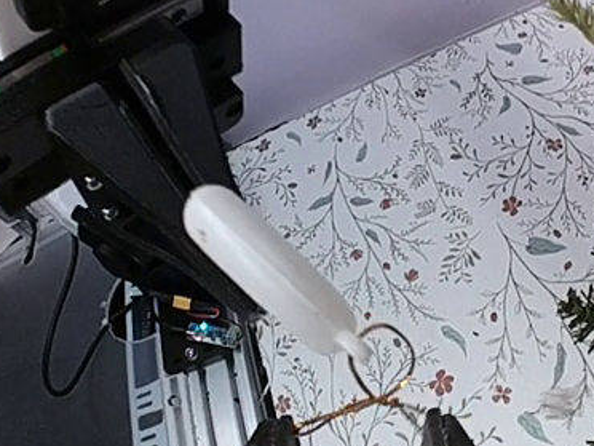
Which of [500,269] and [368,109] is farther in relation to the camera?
[368,109]

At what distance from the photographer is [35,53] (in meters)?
0.144

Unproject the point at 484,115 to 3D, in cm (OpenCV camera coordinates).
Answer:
(18.4, -10.4, 50.6)

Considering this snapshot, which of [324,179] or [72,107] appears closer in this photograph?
[72,107]

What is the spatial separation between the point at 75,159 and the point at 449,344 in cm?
32.9

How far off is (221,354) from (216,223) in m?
0.406

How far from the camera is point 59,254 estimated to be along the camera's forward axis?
2.169 feet

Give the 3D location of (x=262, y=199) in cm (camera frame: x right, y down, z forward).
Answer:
(-3.6, -2.5, 56.9)

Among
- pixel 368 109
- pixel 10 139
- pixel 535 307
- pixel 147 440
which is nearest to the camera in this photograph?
pixel 10 139

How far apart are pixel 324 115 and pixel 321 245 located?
0.172 meters

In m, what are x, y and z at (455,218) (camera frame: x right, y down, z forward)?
(0.137, -0.003, 0.458)

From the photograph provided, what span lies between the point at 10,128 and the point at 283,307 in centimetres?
9.8

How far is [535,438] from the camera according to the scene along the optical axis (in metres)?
0.331

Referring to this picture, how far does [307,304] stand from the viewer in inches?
3.36

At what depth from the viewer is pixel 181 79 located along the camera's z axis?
14.8cm

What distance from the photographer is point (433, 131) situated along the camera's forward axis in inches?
20.58

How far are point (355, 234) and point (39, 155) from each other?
1.216 feet

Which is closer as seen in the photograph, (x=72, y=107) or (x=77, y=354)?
(x=72, y=107)

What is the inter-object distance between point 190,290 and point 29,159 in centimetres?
35.4

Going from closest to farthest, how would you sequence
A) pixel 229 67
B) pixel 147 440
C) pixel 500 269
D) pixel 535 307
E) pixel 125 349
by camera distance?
1. pixel 229 67
2. pixel 535 307
3. pixel 500 269
4. pixel 147 440
5. pixel 125 349

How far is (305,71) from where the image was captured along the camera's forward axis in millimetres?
647

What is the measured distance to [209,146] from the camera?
0.485ft

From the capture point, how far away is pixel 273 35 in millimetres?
603
